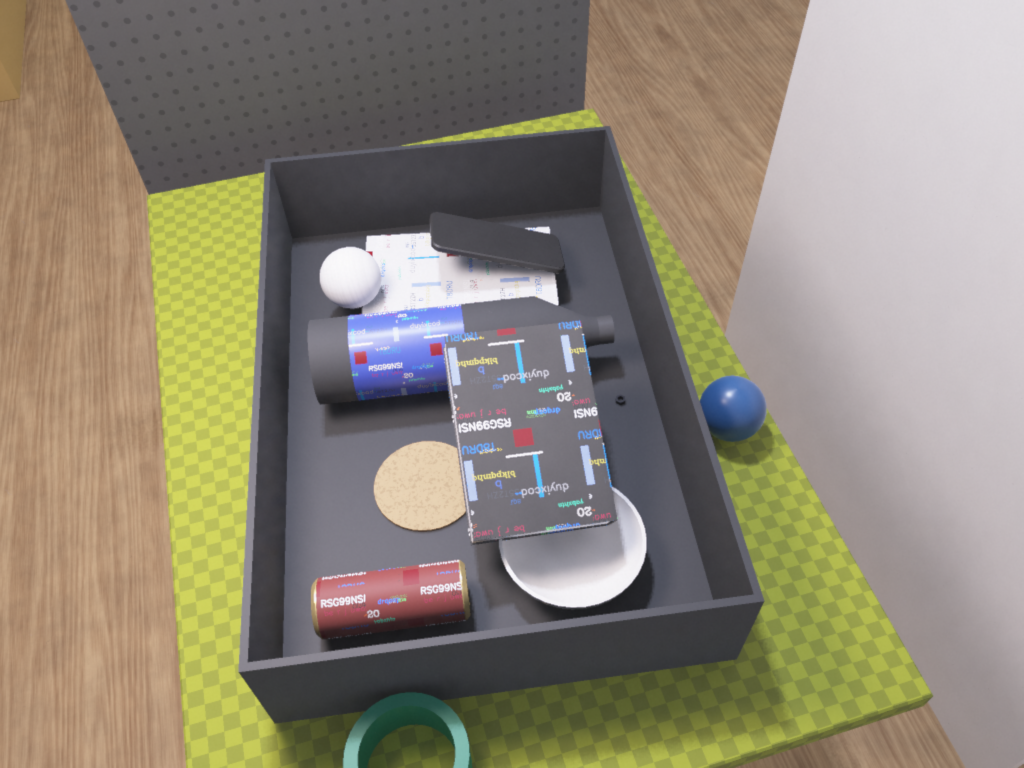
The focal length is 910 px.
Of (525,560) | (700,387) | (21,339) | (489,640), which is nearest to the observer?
(489,640)

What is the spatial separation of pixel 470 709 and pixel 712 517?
26.5 centimetres

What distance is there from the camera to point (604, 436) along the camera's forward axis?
3.077 feet

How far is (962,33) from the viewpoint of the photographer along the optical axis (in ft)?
3.275

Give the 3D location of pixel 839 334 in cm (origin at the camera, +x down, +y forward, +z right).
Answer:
(-7.6, 139.7, 50.2)

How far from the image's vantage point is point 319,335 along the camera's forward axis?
90.6 cm

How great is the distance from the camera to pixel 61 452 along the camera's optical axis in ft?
5.609

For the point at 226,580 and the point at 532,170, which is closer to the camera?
the point at 226,580

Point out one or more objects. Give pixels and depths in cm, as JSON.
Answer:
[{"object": "ball", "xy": [350, 277], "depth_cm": 97.1}, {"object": "phone", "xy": [495, 242], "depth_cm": 102.3}]

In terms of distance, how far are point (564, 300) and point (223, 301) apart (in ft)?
1.310

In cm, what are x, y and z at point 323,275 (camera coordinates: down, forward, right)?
(-11.7, 98.2, -20.3)

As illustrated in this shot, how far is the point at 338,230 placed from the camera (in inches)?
44.38

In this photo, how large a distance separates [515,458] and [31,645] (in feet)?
3.576

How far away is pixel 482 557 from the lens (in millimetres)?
856

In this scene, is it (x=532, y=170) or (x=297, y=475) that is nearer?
(x=297, y=475)

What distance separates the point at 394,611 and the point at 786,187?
39.27 inches

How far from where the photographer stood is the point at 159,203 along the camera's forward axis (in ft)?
3.859

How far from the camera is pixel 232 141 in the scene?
4.050ft
